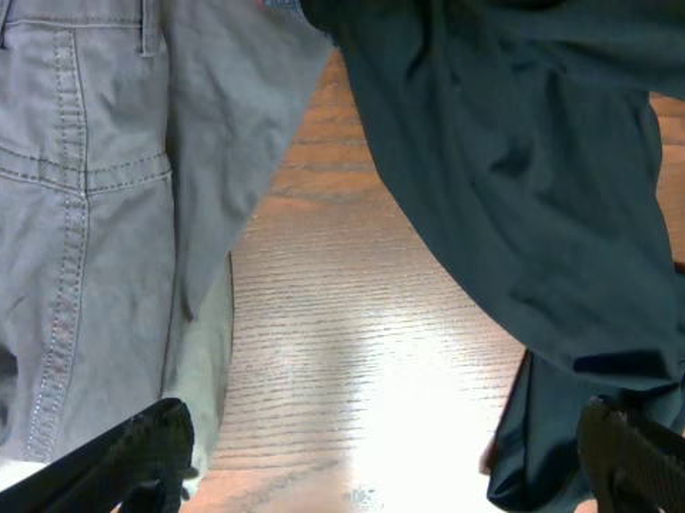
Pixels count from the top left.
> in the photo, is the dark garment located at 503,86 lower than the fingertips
no
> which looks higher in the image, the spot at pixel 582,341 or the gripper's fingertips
the spot at pixel 582,341
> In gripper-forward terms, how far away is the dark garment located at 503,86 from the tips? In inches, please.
8.6 inches
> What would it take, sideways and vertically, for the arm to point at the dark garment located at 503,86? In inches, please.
right 2.7 inches, then up 1.7 inches
